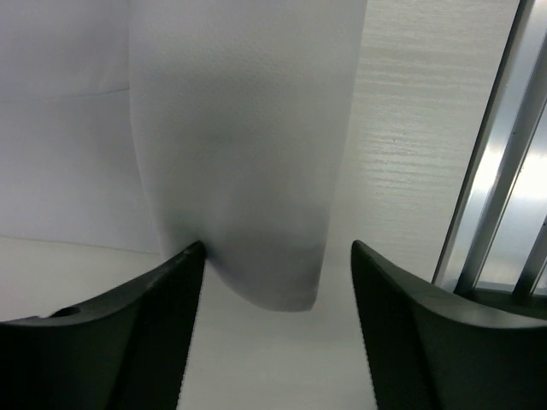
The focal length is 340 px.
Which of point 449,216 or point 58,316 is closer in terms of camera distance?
point 58,316

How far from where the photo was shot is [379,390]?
0.340 ft

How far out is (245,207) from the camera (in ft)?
0.47

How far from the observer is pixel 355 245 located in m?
0.14

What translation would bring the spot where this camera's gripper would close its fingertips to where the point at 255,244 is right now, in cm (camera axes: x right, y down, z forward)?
(-0.9, -0.1, 0.4)

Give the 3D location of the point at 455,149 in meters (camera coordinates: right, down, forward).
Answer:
(0.079, -0.026, 0.149)

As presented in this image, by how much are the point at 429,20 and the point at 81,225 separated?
190mm

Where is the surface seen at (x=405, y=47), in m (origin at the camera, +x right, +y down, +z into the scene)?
(0.052, -0.065, 0.135)

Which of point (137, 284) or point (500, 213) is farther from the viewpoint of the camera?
point (500, 213)

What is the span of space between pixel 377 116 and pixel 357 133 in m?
0.01

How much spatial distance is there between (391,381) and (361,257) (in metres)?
0.05

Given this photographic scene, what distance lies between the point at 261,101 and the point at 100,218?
0.11 m

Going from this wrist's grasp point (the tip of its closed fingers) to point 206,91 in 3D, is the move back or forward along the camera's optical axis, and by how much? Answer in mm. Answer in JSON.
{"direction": "back", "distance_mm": 28}

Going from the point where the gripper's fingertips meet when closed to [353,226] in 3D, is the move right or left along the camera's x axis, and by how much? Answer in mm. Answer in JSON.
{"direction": "right", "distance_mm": 39}

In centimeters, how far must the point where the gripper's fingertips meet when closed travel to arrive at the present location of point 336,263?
4.3

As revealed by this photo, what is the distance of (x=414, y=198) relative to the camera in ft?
0.52

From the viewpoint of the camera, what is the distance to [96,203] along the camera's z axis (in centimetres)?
17.1

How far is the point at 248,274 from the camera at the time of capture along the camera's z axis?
16.2 centimetres

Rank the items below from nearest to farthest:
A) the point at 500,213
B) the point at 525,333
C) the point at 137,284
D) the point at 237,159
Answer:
the point at 525,333
the point at 137,284
the point at 237,159
the point at 500,213

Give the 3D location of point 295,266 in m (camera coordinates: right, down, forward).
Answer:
(0.008, 0.029, 0.163)

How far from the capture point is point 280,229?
0.493 feet

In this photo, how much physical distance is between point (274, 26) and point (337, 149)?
0.06 m

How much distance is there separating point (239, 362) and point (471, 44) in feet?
0.68

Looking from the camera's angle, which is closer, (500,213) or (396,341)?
(396,341)

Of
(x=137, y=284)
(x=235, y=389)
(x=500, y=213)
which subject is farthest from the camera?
(x=235, y=389)

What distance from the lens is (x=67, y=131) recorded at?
0.514 feet

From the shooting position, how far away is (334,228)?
16.8 cm
